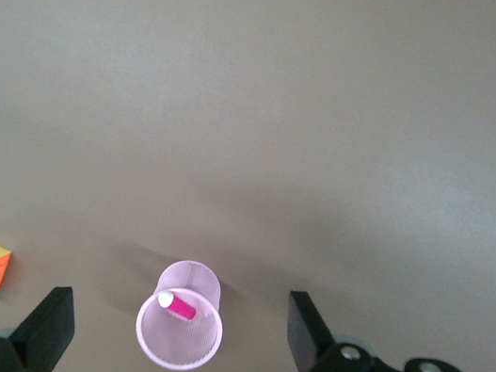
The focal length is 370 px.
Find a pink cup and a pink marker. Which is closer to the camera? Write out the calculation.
Pink cup: pixel (179, 323), depth ≈ 45.4 cm
Pink marker: pixel (168, 299), depth ≈ 35.7 cm
Depths: 35.7 < 45.4
Closer: pink marker
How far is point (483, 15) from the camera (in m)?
0.413
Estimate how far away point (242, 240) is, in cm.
45.8
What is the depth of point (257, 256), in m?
0.459
